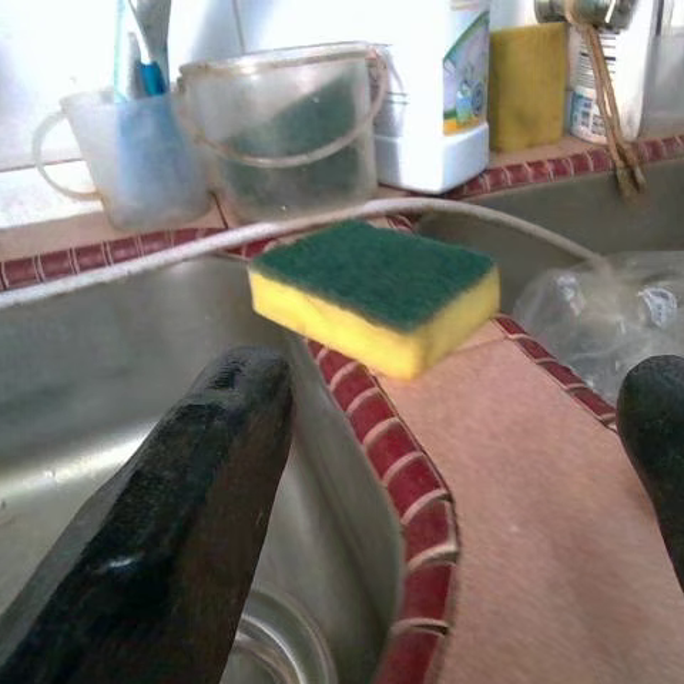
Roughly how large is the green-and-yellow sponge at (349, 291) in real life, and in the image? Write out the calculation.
Physical size ≈ 10.9 cm
Endpoints: (250, 265), (480, 325)
Size in the image = √((480 − 250)² + (325 − 265)²) = 238 px
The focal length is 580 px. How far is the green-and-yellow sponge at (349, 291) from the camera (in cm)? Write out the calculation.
Depth = focal length × physical size ÷ size in the image = 580 × 10.9 ÷ 238 = 26.6 cm
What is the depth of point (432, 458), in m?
0.193
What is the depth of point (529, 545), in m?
0.161
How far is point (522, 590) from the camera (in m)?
0.150
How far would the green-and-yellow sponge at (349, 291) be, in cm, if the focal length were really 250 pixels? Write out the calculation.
Depth = focal length × physical size ÷ size in the image = 250 × 10.9 ÷ 238 = 11.4 cm
